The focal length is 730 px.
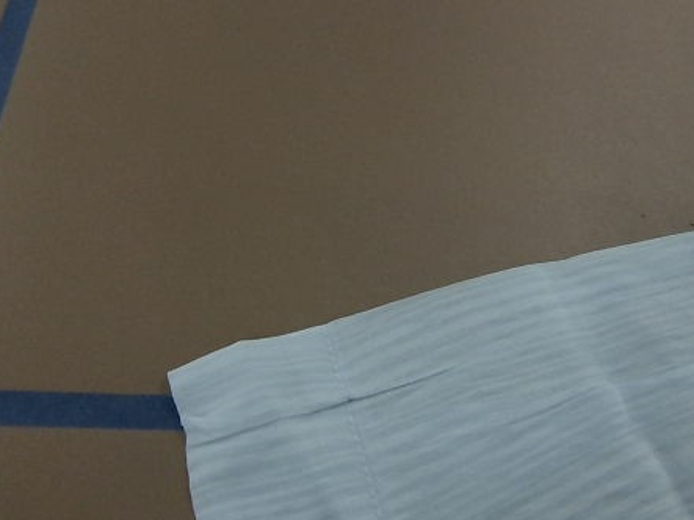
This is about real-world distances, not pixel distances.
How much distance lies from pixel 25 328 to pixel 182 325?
43 millimetres

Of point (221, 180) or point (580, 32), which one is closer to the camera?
point (221, 180)

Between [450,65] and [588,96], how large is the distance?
0.196 ft

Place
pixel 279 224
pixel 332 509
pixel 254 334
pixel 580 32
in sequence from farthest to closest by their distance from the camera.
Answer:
pixel 580 32
pixel 279 224
pixel 254 334
pixel 332 509

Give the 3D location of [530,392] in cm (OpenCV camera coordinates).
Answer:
(5.8, 4.2, 22.6)

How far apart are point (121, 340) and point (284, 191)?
2.89 inches

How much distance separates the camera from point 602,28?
0.32 meters

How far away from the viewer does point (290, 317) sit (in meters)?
0.23

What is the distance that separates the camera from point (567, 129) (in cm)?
28.8

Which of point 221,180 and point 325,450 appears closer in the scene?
point 325,450

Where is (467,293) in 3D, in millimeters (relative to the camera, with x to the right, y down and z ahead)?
(40, 11, 242)

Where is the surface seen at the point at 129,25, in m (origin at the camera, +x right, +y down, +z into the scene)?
(-0.082, -0.088, 0.279)

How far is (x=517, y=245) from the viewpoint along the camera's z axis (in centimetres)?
25.6

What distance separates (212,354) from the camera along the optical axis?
218mm

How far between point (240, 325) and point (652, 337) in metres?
0.14

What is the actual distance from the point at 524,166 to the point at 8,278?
0.18 meters

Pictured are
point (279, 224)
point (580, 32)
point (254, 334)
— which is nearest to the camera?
point (254, 334)

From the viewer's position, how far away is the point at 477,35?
307 mm

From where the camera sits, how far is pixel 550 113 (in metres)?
0.29

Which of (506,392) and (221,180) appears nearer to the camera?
(506,392)

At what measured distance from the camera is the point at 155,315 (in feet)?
0.73

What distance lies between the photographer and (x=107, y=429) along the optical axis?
8.05 inches

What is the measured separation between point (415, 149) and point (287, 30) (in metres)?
0.07
